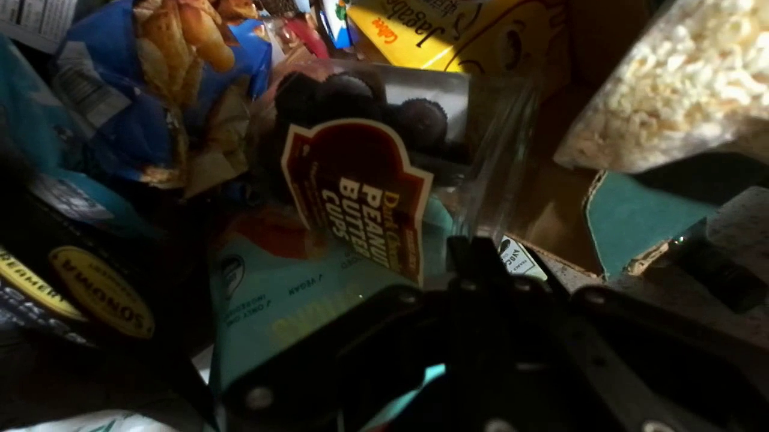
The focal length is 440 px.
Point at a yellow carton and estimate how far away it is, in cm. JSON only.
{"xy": [497, 36], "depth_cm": 28.4}
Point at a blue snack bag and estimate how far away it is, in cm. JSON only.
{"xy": [161, 77], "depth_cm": 26.2}
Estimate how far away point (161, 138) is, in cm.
25.7
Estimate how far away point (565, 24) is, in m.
0.305
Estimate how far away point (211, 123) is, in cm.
29.1
